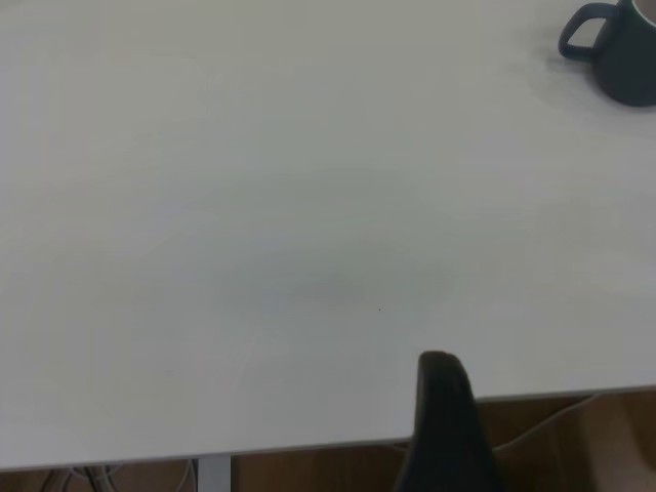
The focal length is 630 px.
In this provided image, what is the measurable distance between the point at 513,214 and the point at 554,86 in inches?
5.47

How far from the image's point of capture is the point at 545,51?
58.6 centimetres

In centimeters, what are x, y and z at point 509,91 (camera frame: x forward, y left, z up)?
(56.9, -15.7, 14.6)

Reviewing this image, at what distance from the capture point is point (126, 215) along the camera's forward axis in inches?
20.52

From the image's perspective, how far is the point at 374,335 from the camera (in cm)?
47.9

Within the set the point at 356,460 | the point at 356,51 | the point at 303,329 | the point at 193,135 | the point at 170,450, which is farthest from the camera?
the point at 356,460

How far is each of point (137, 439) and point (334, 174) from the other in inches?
10.18

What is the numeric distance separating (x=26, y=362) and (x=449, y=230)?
1.120ft

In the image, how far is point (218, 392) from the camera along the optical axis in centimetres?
46.2

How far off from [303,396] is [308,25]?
0.353m

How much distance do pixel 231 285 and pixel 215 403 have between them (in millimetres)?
92

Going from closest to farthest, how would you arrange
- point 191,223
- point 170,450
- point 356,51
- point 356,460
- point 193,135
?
1. point 170,450
2. point 191,223
3. point 193,135
4. point 356,51
5. point 356,460

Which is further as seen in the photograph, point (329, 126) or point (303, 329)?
point (329, 126)

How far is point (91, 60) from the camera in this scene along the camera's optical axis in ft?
1.928

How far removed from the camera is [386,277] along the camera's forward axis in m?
0.497

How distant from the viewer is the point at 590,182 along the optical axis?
53.0 centimetres

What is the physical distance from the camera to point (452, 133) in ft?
1.808

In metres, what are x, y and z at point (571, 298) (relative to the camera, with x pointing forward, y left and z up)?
(0.489, -0.183, -0.035)

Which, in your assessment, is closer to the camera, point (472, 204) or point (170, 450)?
point (170, 450)

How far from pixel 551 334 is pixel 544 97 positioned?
22.0cm

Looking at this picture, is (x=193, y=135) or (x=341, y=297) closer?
(x=341, y=297)

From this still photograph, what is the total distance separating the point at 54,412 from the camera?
0.458 metres

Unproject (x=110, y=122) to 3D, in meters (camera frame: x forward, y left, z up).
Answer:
(0.559, 0.199, 0.116)
